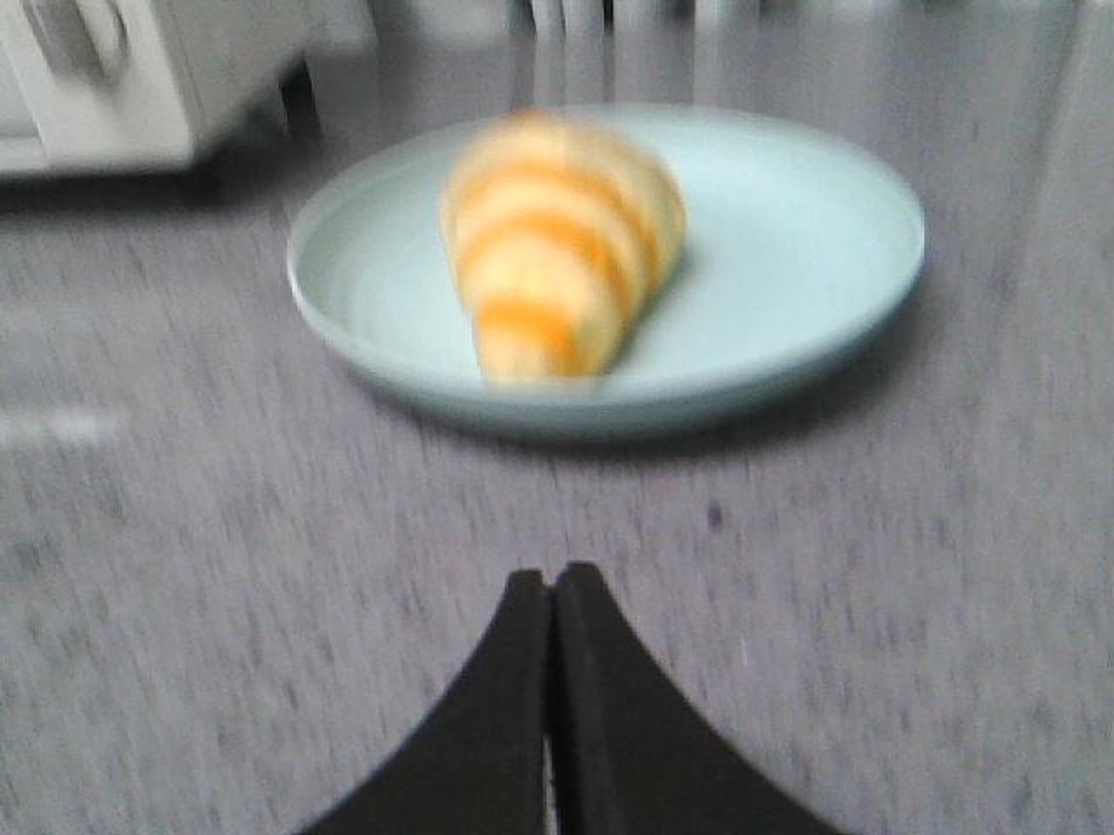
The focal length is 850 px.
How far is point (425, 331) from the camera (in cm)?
27.9
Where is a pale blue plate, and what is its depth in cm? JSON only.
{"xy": [784, 261], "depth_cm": 29.8}
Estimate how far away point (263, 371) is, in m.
0.27
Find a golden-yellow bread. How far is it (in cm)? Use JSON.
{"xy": [557, 235], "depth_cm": 24.4}
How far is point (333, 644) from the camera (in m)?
0.18
